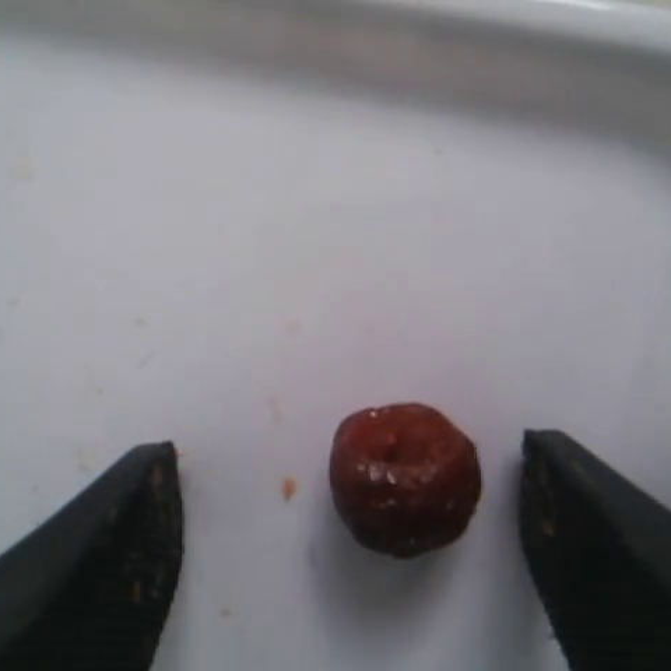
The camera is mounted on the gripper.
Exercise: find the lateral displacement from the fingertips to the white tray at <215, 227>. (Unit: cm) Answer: 2.3 cm left
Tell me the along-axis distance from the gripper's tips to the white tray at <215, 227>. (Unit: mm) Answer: 18 mm
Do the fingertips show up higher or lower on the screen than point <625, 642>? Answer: higher
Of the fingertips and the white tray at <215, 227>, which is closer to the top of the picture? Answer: the white tray at <215, 227>
